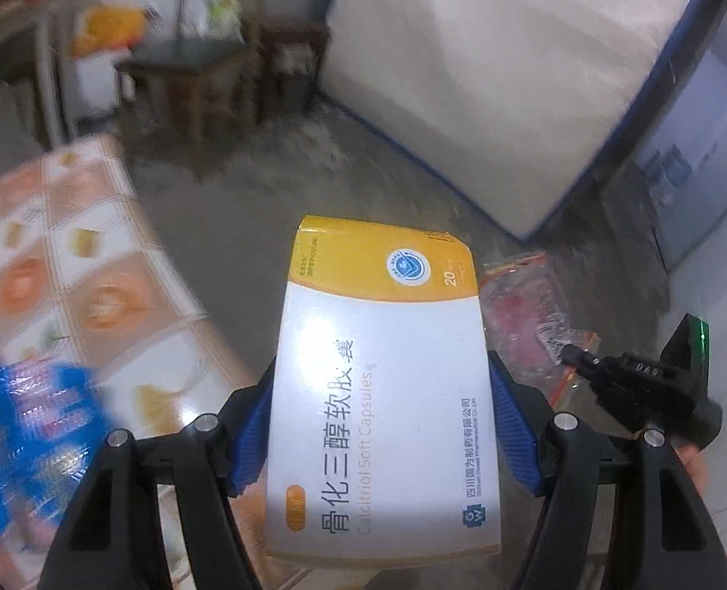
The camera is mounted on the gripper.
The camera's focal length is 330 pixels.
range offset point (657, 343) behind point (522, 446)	1077mm
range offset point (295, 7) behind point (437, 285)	1094mm
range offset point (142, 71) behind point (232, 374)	414mm
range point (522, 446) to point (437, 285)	64mm
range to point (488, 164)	1146mm
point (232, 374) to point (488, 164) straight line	1226mm
